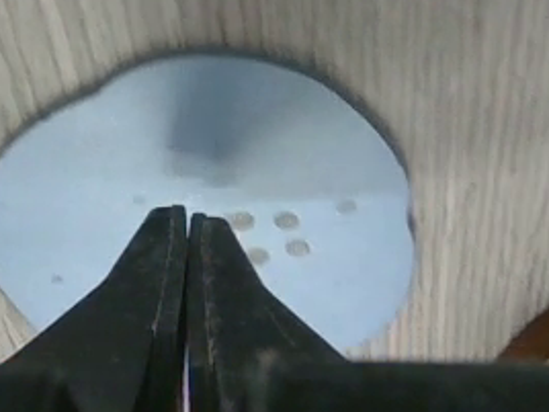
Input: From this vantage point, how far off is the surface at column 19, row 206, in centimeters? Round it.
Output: Roughly 16 cm
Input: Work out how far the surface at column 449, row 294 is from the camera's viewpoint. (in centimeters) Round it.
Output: Roughly 18 cm
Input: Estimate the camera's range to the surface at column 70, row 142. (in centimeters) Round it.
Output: Roughly 15 cm
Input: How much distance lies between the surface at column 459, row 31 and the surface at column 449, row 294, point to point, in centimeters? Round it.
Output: Roughly 6 cm
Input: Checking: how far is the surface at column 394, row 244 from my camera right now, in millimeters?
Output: Roughly 168 mm
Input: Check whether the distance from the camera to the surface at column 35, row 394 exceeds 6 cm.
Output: No
